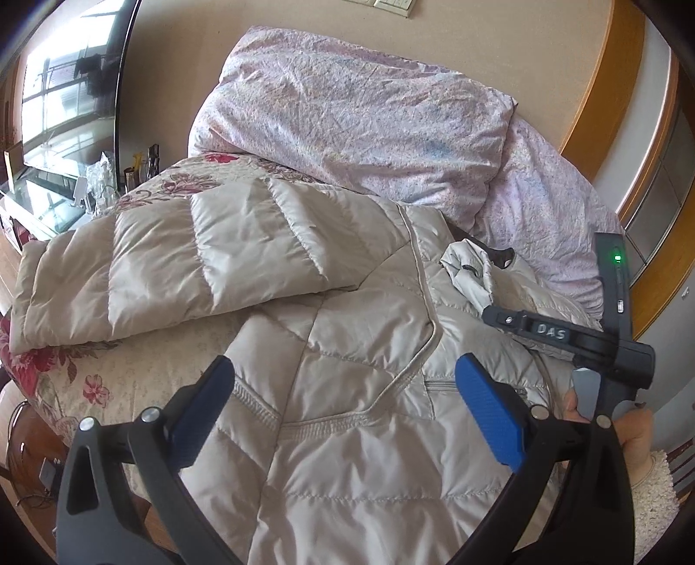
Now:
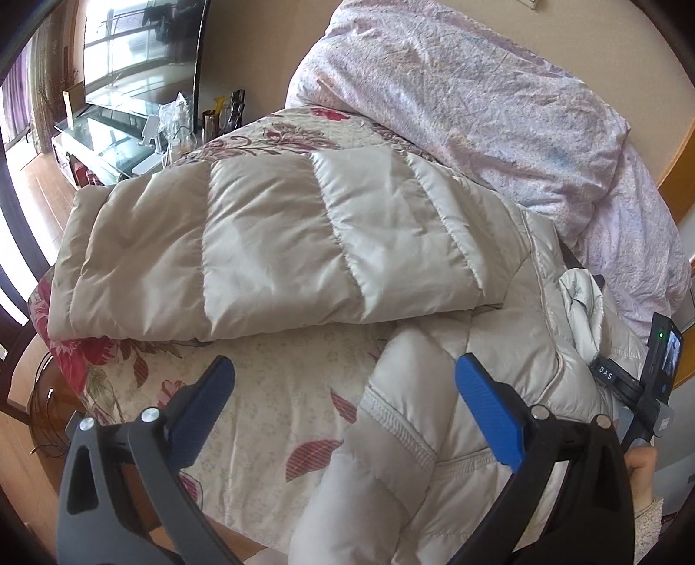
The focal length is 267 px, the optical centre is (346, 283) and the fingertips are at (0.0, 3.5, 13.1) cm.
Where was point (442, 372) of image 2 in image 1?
[280, 346]
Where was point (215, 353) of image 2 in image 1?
[119, 352]
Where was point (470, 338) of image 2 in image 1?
[317, 318]
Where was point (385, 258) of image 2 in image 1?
[229, 263]
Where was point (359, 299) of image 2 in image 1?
[209, 296]
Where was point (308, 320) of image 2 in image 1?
[173, 316]
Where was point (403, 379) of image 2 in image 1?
[242, 352]
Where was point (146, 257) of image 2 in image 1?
[73, 288]
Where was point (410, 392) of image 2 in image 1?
[247, 361]
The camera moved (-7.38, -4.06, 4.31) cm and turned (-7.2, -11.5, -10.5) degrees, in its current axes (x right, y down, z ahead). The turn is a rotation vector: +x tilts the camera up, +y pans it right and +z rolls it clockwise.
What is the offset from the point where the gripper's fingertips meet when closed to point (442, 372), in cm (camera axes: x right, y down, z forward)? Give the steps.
Same point in image 1: (280, 346)
Lens distortion: too large to triangulate
Depth by eye ≈ 15.3 cm
Right of the camera ≈ 6.0 cm
Down from the camera ≈ 5.6 cm
Offset = (right, down, depth) − fingertips = (6.0, 5.6, 15.3) − (0.0, 3.5, 13.1) = (6.0, 2.1, 2.2) cm
Between the fingers? no
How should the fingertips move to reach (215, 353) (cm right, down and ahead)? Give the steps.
Same point in image 1: (119, 352)
Lens distortion: large, but it mostly cancels out here
Corrected for the turn = (119, 352) rotated by (7.2, 11.5, 10.5) degrees = (197, 279)
Disparity in y = 279 − 353 = -74 px
Pixels from centre = 279 − 283 = -4 px
Depth = (focal length × move down − pixels from centre × move ahead) / disparity = (267 × (-4.06) − (-4) × 4.31) / (-74) = (-1084.02 − (-17.24)) / (-74) = -1066.78 / (-74) = 14.4 cm
Right of the camera ≈ -8.0 cm
Down from the camera ≈ 4.2 cm
Offset = (right, down, depth) − fingertips = (-8.0, 4.2, 14.4) − (0.0, 3.5, 13.1) = (-8.0, 0.7, 1.3) cm
Between the fingers? no
